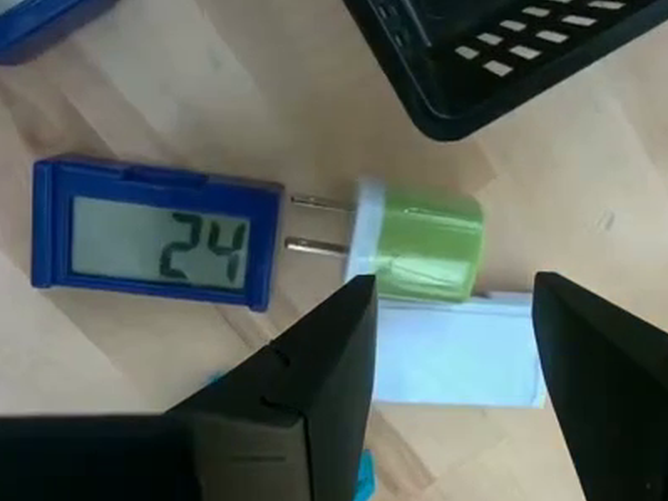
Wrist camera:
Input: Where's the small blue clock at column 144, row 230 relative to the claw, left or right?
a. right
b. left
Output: b.
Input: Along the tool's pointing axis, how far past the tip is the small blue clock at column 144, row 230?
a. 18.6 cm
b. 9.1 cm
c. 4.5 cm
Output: c.
